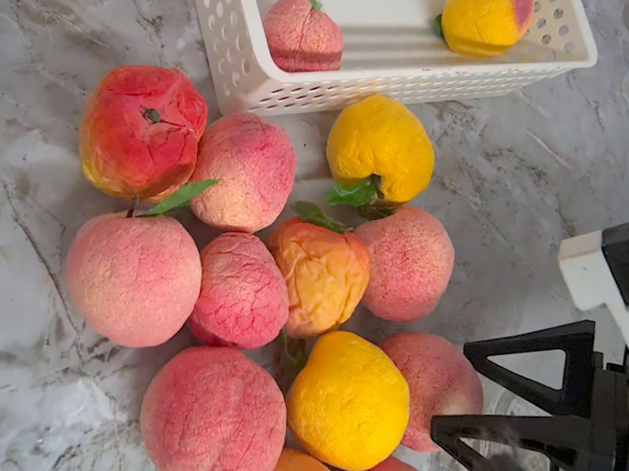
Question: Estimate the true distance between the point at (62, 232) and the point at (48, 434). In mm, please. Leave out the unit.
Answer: 101

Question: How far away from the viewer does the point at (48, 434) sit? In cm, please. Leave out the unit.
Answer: 25.7

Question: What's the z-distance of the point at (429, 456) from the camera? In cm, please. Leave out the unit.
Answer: 40.9

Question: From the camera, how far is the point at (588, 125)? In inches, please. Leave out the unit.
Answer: 23.9

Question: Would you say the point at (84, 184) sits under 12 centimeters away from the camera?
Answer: no

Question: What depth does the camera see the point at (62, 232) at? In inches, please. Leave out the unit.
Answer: 10.8

